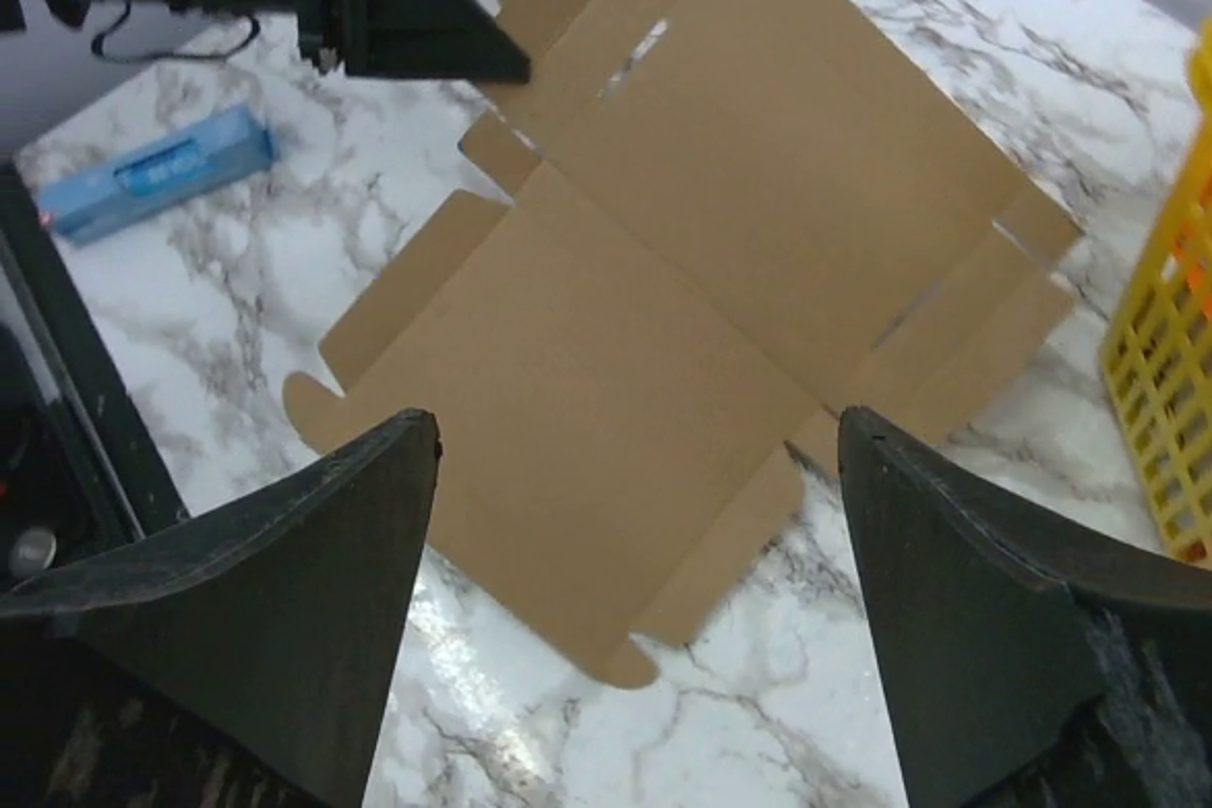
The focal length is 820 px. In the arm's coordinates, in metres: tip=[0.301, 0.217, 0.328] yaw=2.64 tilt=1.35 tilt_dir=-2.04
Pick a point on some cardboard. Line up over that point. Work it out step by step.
Cardboard: pixel (760, 234)
Spot straight below the gripper: (728, 623)
Offset right in the image: about 0.028 m
Offset up in the image: about 0.171 m
Image right, in the arm's axes = (cos(yaw), sin(yaw)) = (cos(2.64), sin(2.64)) = (-0.877, 0.481)
Image up, in the arm's axes = (-sin(yaw), cos(yaw)) = (-0.481, -0.877)
Move = offset right * image right + offset up * image up = 0.028 * (-0.877, 0.481) + 0.171 * (-0.481, -0.877) = (-0.107, -0.136) m
New position = tip + move = (0.301, 0.217) + (-0.107, -0.136) = (0.194, 0.081) m
Length of the move = sqrt((-0.107)^2 + (-0.136)^2) = 0.173 m
Lined up before the move (within 0.02 m)? 0.173 >= 0.02, so no
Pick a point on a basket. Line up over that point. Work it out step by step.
Basket: pixel (1210, 354)
Spot straight below the gripper: (728, 623)
Offset right in the image: about 0.203 m
Offset up in the image: about 0.081 m
Image right, in the arm's axes = (cos(yaw), sin(yaw)) = (cos(2.64), sin(2.64)) = (-0.877, 0.481)
Image up, in the arm's axes = (-sin(yaw), cos(yaw)) = (-0.481, -0.877)
Move = offset right * image right + offset up * image up = 0.203 * (-0.877, 0.481) + 0.081 * (-0.481, -0.877) = (-0.217, 0.027) m
New position = tip + move = (0.301, 0.217) + (-0.217, 0.027) = (0.084, 0.244) m
Length of the move = sqrt((-0.217)^2 + 0.027^2) = 0.219 m
Lined up before the move (within 0.02 m)? 0.219 >= 0.02, so no
